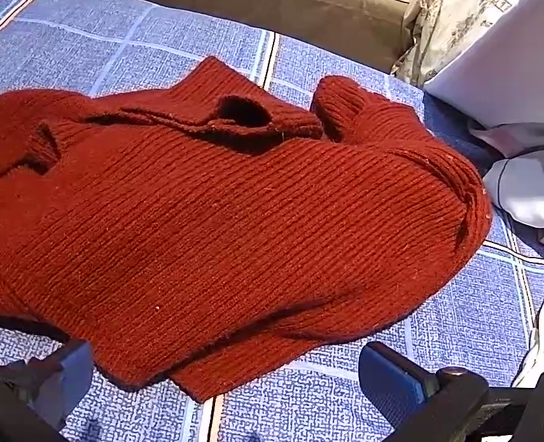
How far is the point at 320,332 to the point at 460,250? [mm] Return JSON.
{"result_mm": 112}
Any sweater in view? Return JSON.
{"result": true}
